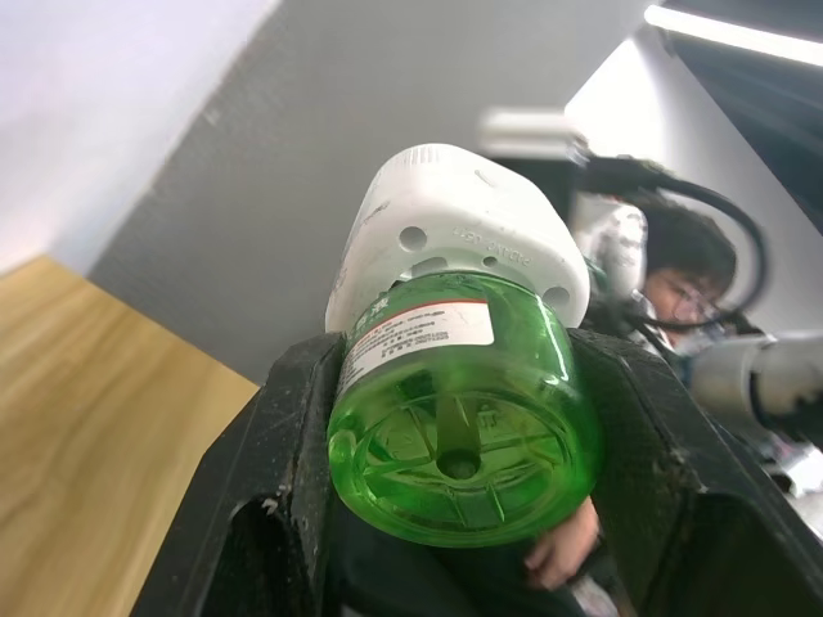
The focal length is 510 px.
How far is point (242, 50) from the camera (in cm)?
58.9
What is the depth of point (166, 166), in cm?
64.3
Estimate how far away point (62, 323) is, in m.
0.43
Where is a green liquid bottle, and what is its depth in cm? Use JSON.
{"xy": [464, 431], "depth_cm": 7.5}
